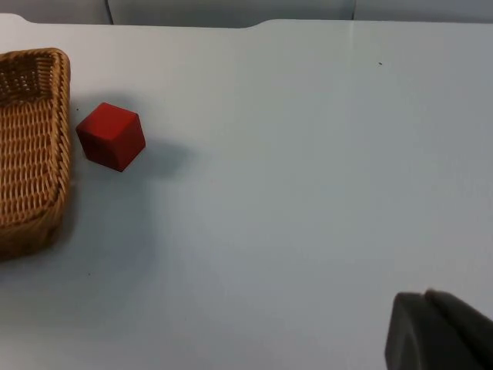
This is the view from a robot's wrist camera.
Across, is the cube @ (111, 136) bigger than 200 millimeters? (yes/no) no
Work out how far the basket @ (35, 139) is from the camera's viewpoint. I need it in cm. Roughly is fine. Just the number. 55
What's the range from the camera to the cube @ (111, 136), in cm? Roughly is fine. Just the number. 50
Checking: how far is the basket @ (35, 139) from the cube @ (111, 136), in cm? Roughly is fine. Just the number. 11
